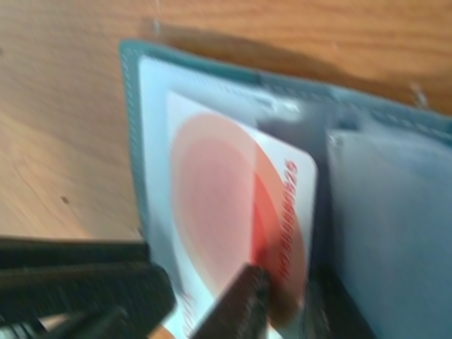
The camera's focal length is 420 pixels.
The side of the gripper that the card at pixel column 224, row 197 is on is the left.
